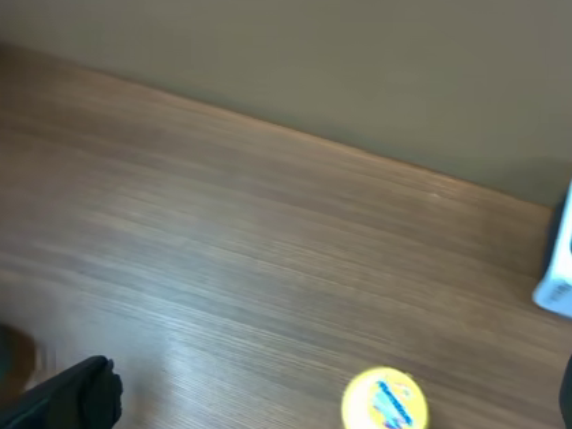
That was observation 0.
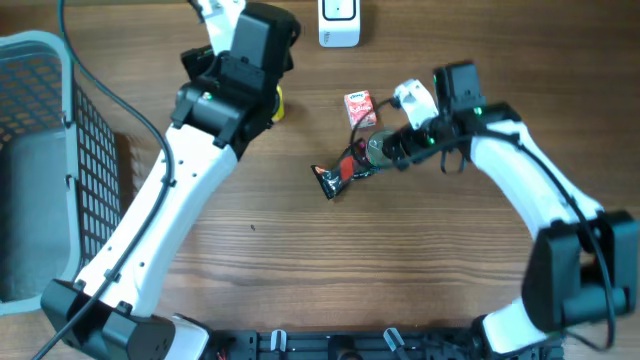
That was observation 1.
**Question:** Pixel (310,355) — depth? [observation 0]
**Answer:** approximately 402 millimeters

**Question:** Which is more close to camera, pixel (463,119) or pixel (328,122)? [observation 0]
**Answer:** pixel (463,119)

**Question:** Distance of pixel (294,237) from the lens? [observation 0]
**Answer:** approximately 473 millimeters

